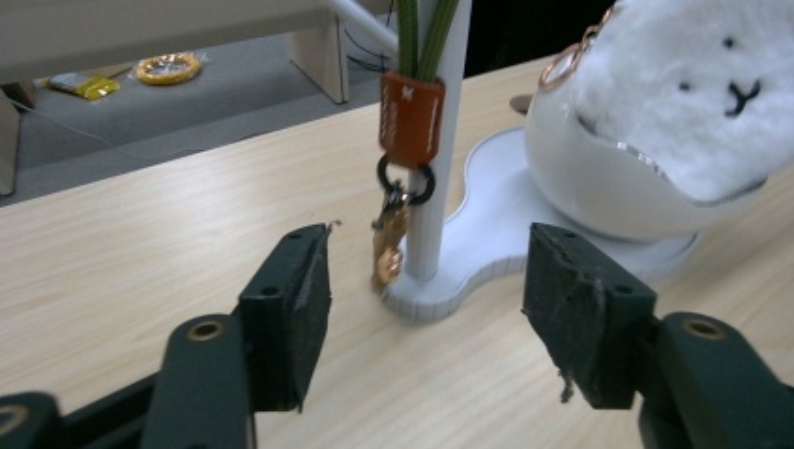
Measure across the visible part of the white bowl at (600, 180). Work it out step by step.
Physical size ≈ 11.4 cm
Opposite edges: (525, 132), (711, 224)
Size in the image = √((711 - 525)² + (224 - 132)²) = 208 px
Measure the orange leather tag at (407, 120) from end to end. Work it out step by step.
Physical size ≈ 3.5 cm
Opposite edges: (402, 165), (413, 79)
Size in the image = √((413 - 402)² + (165 - 79)²) = 87 px
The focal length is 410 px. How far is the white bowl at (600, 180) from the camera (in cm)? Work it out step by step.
Distance = focal length × physical size / size in the image = 410 × 11.4 / 208 = 22.5 cm
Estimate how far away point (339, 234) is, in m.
0.279
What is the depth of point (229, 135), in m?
1.533
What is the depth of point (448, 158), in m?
0.184
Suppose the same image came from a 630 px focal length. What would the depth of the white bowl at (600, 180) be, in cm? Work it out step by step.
Distance = focal length × physical size / size in the image = 630 × 11.4 / 208 = 34.5 cm
